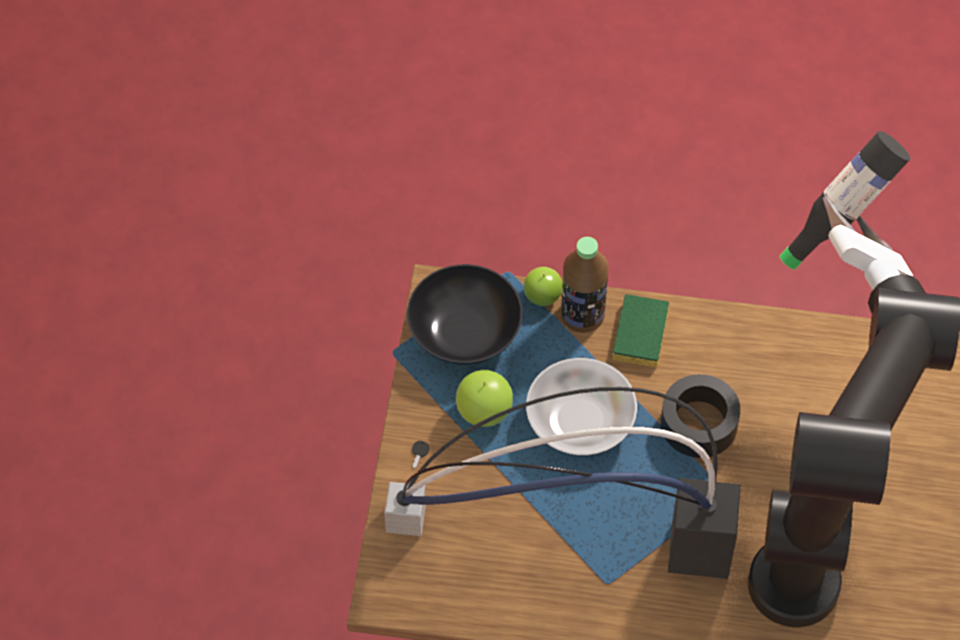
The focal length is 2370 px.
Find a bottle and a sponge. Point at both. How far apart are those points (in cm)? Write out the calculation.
Bottle: pixel (849, 193), depth ≈ 331.8 cm
Sponge: pixel (641, 330), depth ≈ 357.6 cm
Gap in the image plane ≈ 33.5 cm
Depth gap = 357.6 − 331.8 = 25.8 cm
Total distance = √(gap in the image plane² + depth gap²) = √(33.5² + 25.8²) = 42.3 cm
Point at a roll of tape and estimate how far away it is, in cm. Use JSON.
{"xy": [707, 394], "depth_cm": 351.5}
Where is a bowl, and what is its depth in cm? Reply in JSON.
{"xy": [581, 405], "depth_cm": 353.0}
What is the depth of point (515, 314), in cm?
357.7
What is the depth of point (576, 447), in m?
3.486
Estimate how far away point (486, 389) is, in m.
3.460
